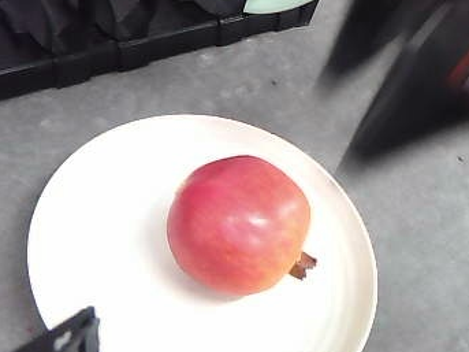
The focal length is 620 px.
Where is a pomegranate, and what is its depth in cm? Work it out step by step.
Position in the image: (237, 222)
Opposite edges: (166, 232), (309, 218)
Size in the image = √((309 − 166)² + (232 − 218)²) = 144 px
True size ≈ 7.9 cm
Distance from the camera = focal length × true size ÷ size in the image = 620 × 7.9 ÷ 144 = 34.0 cm
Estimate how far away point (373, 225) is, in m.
0.45
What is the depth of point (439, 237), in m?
0.46
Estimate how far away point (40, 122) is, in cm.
40.7
